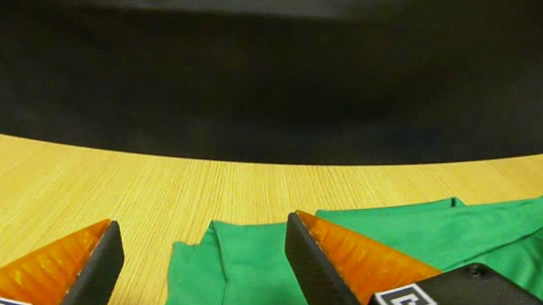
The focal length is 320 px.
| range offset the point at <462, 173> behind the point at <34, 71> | 6.3 cm |
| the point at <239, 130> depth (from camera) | 30.1 cm |
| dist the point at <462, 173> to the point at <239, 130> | 25.8 cm |
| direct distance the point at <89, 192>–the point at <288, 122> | 19.3 cm |
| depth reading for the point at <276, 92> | 28.7 cm |
